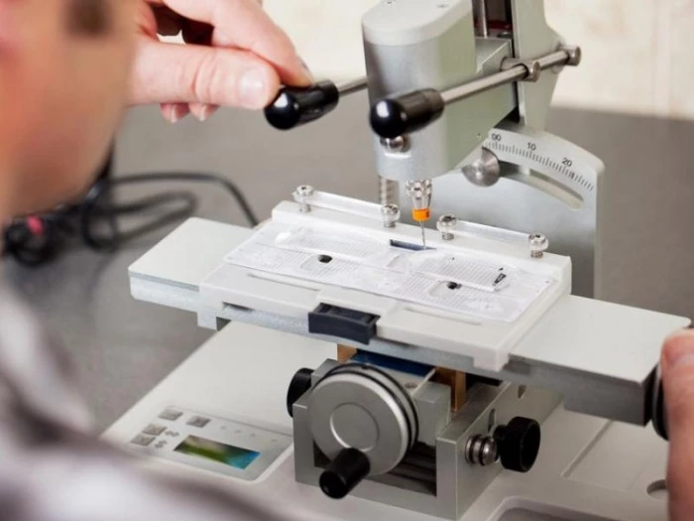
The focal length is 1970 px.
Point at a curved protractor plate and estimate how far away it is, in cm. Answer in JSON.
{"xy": [548, 164], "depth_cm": 100.2}
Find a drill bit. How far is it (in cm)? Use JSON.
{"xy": [420, 203], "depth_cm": 96.6}
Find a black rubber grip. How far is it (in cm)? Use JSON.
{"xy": [301, 105], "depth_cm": 92.8}
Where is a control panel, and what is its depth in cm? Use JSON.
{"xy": [210, 442], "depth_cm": 102.0}
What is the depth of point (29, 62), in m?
0.603
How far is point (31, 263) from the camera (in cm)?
132.9
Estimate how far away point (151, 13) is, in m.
1.041
